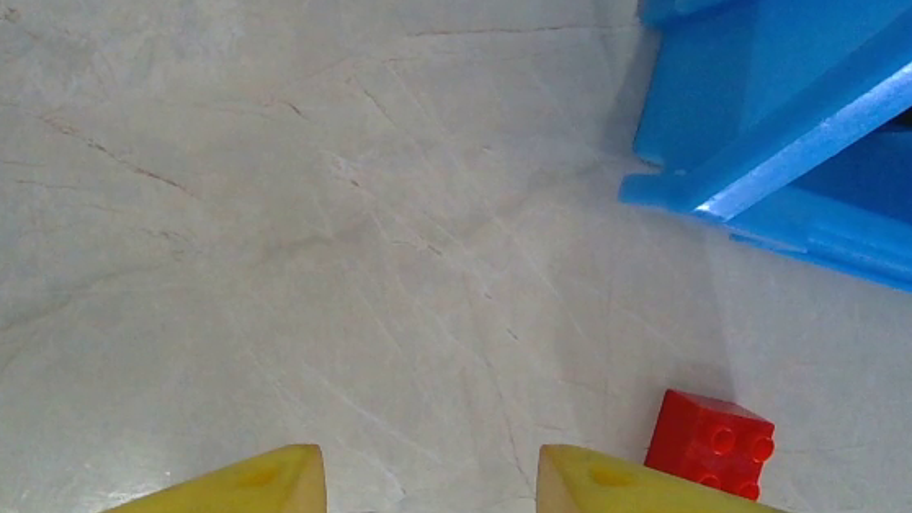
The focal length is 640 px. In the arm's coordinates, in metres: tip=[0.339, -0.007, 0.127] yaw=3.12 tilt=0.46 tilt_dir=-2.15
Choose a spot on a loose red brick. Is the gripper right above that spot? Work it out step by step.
Loose red brick: pixel (711, 443)
Where the gripper would land: (340, 329)
Error right in the image: about 0.117 m
Error up in the image: about -0.040 m
Image right, in the arm's axes = (cos(yaw), sin(yaw)) = (cos(3.12), sin(3.12)) = (-1.000, 0.022)
Image up, in the arm's axes = (-sin(yaw), cos(yaw)) = (-0.022, -1.000)
Move = error right * image right + error up * image up = 0.117 * (-1.000, 0.022) + (-0.040) * (-0.022, -1.000) = (-0.116, 0.043) m
Target = tip + move = (0.339, -0.007) + (-0.116, 0.043) = (0.223, 0.036) m
Length of the move = sqrt((-0.116)^2 + 0.043^2) = 0.124 m
Lined up (within 0.02 m)? 0.124 >= 0.02, so no
